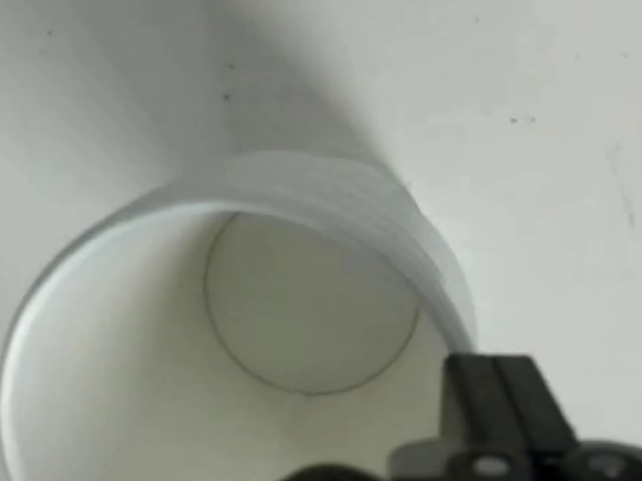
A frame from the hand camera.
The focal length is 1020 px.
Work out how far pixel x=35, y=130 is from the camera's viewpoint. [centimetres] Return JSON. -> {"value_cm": 34.7}
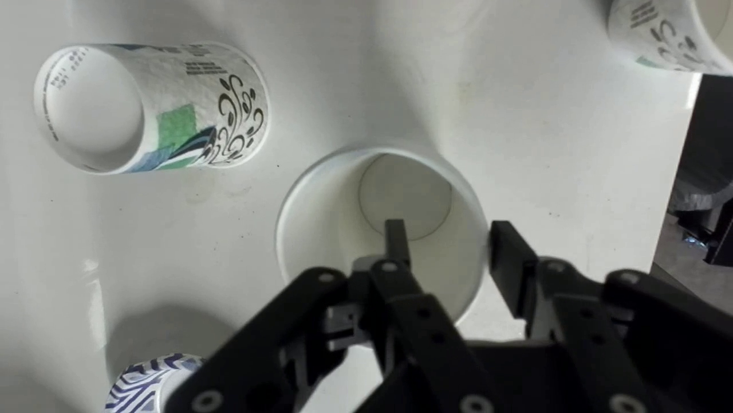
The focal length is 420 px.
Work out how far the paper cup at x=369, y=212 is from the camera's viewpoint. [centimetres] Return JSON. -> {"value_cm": 28.1}
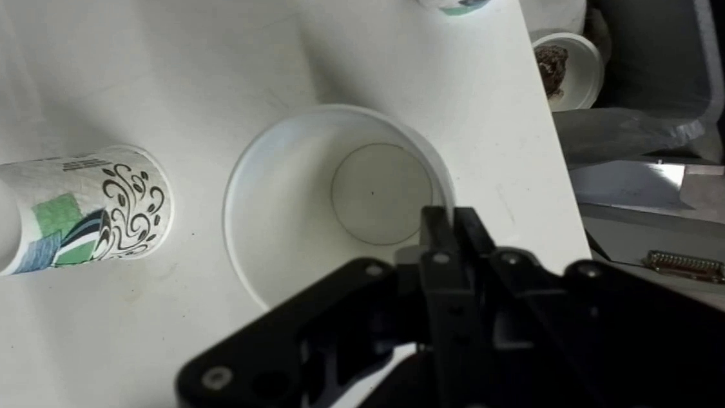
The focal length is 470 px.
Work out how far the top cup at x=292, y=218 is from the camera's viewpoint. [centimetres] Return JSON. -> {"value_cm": 23.1}
